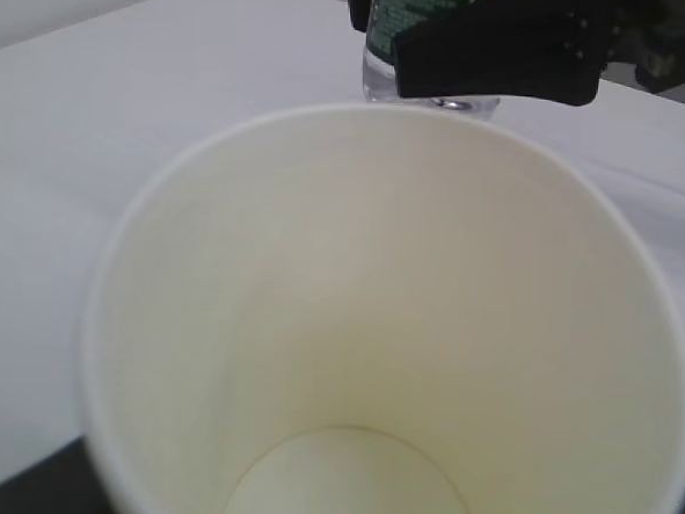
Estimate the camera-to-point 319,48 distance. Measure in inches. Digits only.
20.8
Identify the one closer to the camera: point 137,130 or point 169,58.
point 137,130
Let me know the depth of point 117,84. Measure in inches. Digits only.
16.6
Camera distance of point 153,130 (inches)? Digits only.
15.0
